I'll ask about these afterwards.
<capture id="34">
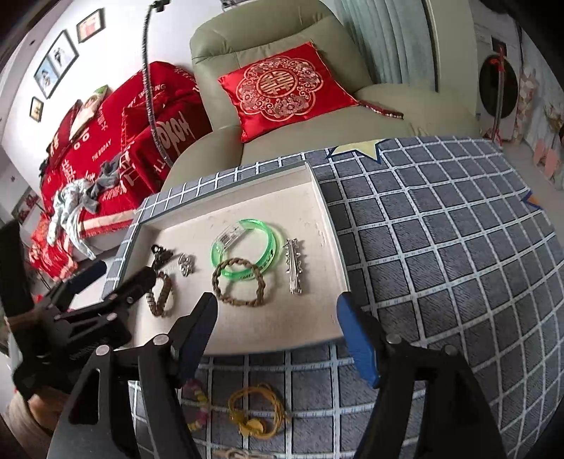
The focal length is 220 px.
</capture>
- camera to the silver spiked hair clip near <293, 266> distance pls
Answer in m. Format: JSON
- {"value_m": 0.209}
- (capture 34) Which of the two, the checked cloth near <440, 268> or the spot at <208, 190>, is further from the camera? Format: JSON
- {"value": "spot at <208, 190>"}
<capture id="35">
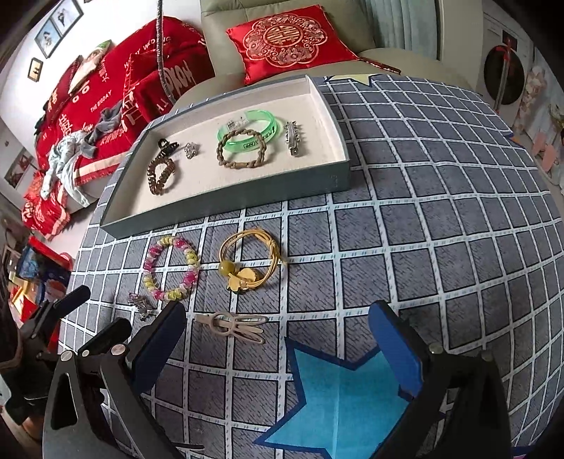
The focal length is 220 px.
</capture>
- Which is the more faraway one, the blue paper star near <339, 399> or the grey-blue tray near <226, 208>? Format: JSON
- {"value": "grey-blue tray"}
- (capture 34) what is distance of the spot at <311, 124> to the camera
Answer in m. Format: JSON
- {"value_m": 0.573}
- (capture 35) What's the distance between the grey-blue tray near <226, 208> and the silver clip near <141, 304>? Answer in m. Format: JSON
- {"value_m": 0.127}
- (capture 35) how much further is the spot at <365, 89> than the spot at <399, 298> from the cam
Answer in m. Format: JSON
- {"value_m": 0.128}
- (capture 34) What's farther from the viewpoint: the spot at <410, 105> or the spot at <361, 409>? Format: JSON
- {"value": "spot at <410, 105>"}
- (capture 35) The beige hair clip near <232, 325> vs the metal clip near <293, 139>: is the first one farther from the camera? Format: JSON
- {"value": false}
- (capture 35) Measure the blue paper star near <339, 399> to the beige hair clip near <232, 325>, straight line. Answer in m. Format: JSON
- {"value_m": 0.092}
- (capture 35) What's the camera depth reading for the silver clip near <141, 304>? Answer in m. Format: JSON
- {"value_m": 0.178}
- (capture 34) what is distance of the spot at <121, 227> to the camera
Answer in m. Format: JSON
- {"value_m": 0.943}
